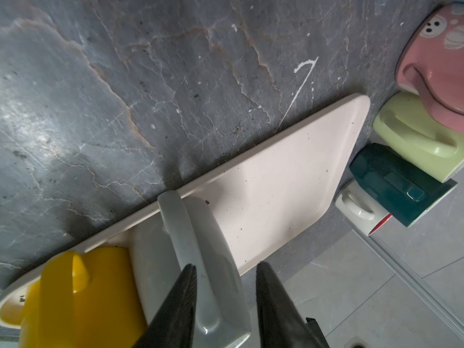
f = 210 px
Does the dark teal mug at x=406, y=190 appear on the left or right relative to the tool tip? Answer: right
Project the fingertip-to-dark teal mug at x=406, y=190 vector onto the approach axis: how long is it? Report lengths in millimetres. Answer: 171 mm
